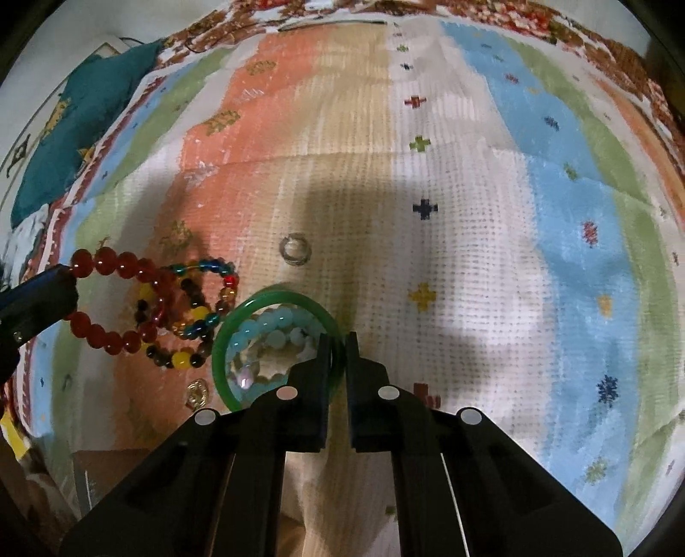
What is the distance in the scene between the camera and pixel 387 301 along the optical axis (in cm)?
14.2

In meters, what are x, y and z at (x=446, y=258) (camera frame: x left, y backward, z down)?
(-0.060, -0.144, -0.013)

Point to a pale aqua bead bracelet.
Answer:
(266,326)

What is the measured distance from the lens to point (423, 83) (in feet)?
0.652

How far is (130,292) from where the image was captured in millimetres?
175

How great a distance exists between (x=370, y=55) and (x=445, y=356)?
35.0 centimetres

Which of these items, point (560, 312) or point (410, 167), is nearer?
point (560, 312)

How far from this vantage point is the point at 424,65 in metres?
0.222

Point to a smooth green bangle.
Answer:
(240,317)

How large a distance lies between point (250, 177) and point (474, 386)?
21.1 centimetres

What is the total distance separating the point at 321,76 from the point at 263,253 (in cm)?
21.8

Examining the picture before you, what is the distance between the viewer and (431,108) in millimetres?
181

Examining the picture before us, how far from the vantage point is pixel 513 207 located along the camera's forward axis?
144 mm

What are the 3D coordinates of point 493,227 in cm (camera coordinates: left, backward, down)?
(-9.5, -14.2, -3.3)

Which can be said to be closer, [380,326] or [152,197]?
[380,326]

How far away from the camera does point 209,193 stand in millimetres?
193

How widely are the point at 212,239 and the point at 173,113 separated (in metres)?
0.285

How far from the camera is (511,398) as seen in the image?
0.111 meters

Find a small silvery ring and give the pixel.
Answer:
[294, 250]
